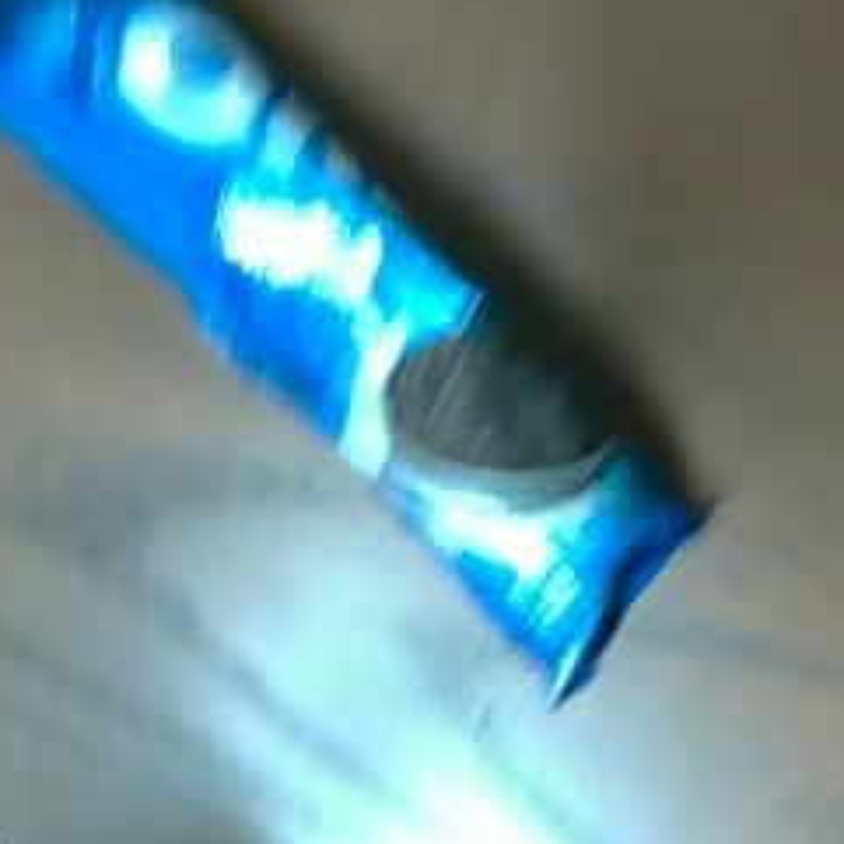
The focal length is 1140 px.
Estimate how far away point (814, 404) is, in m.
0.257
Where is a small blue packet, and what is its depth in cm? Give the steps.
Pixel: (85, 50)
Edge pixels: (238, 367), (395, 211)
Size in the image = √((395 − 238)² + (367 − 211)²) = 221 px
Real size ≈ 4.6 cm
Distance from the camera = focal length × real size / size in the image = 1140 × 4.6 / 221 = 23.7 cm
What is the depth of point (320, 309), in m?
0.223
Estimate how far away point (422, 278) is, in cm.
22.2
